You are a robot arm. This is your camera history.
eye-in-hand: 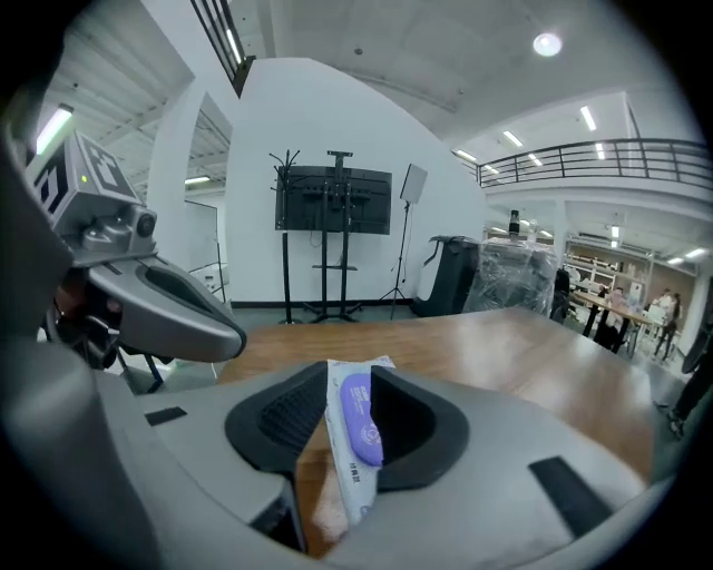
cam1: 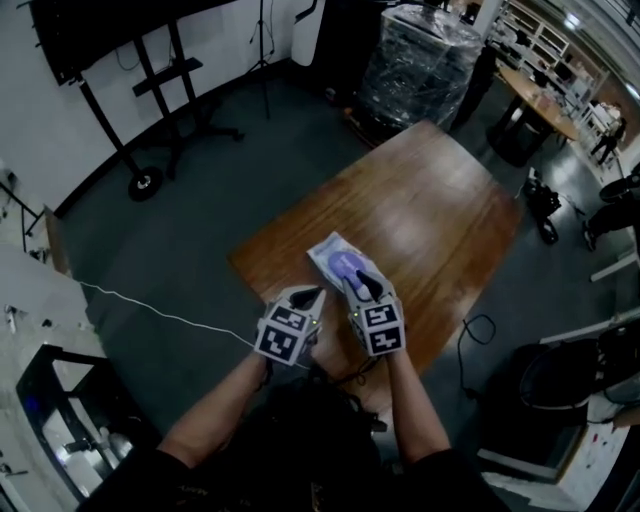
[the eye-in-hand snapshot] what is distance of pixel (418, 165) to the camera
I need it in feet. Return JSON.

{"result_ft": 6.2}

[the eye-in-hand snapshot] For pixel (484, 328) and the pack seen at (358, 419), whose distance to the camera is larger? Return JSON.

{"result": "pixel (484, 328)"}

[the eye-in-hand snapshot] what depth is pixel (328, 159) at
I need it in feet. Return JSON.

{"result_ft": 5.5}

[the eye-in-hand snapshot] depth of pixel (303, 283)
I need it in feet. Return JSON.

{"result_ft": 6.6}

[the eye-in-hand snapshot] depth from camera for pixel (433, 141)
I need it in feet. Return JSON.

{"result_ft": 6.1}

